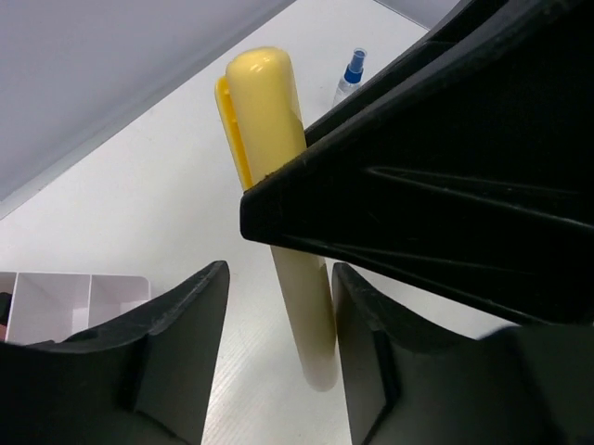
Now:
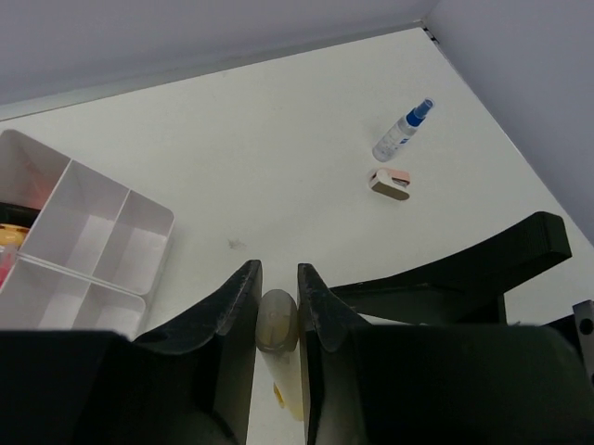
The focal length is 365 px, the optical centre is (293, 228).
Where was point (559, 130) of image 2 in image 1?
hidden
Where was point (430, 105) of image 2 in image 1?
[362, 55]
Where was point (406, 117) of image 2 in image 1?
[344, 77]
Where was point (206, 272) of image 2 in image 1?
hidden
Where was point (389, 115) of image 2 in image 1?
[330, 82]
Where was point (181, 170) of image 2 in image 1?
[145, 225]
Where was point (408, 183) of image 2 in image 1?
hidden
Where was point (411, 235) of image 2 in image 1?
hidden
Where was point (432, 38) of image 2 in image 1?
out of view
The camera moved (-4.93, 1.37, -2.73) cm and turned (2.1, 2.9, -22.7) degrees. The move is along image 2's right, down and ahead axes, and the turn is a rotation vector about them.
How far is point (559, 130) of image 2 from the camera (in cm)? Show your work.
Same point in image 1: hidden, so can't triangulate
Estimated depth ≈ 70.7 cm
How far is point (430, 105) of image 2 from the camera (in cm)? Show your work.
Same point in image 1: (362, 55)
Lens distortion: small
With the camera's turn undone = (362, 55) rotated by (-2.1, -2.9, 22.7) degrees = (400, 108)
Parallax in x = 400 - 430 = -30 px
Pixels from centre = 400 - 293 = 107 px
Depth = (focal length · move right - pixels from centre · move ahead) / parallax = (365 · (-4.93) - 107 · (-2.73)) / (-30) = (-1799.45 - (-292.11)) / (-30) = -1507.34 / (-30) = 50.2 cm
